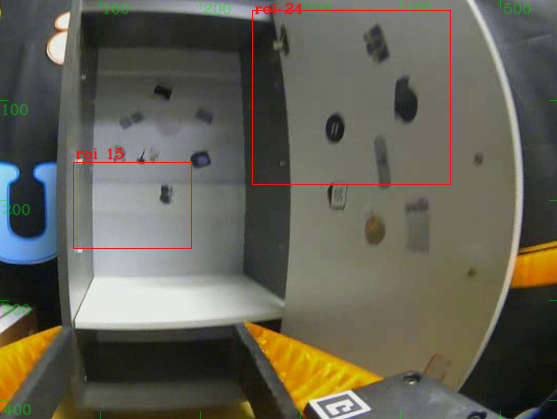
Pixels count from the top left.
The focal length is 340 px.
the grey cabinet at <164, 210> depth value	71.7 centimeters
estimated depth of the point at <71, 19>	36.0 centimeters
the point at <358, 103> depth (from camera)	37.7 centimeters
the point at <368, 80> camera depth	35.4 centimeters
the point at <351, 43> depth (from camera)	36.5 centimeters
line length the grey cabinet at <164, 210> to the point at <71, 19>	49.8 centimeters
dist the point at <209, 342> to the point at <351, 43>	70.4 centimeters
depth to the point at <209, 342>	70.3 centimeters
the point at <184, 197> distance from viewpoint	73.4 centimeters
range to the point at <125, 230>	68.2 centimeters
